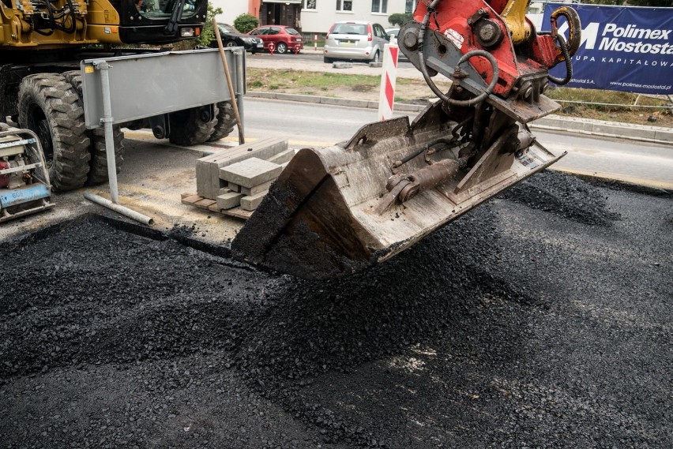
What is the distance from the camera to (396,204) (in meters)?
4.20

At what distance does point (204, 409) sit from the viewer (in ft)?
12.0

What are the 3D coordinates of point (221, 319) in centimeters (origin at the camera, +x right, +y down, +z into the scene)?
(-84, 70, 443)

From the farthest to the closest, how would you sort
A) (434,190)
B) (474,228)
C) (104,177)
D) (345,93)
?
(345,93) → (104,177) → (474,228) → (434,190)

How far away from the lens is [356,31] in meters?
22.5

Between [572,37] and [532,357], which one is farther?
[572,37]

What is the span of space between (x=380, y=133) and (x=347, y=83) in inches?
507

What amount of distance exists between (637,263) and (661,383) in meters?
2.16

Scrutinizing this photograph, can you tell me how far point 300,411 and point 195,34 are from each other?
6701 millimetres

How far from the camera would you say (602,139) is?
11664mm

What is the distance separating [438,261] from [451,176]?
2.63 ft

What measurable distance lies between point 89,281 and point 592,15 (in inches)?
475

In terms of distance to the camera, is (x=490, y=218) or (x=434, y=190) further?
(x=490, y=218)

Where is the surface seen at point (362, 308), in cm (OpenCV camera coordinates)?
(19, 61, 441)

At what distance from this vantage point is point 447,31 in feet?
15.8

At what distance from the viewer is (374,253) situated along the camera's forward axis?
11.8ft

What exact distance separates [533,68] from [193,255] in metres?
3.48

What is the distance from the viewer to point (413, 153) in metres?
4.74

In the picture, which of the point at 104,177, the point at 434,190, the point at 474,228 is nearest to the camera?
the point at 434,190

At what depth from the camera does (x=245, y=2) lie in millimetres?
36594

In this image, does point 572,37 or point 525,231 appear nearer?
point 572,37

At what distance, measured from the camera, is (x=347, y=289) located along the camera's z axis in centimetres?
455

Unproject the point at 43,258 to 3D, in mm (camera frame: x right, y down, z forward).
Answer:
(-2634, 306, 5469)
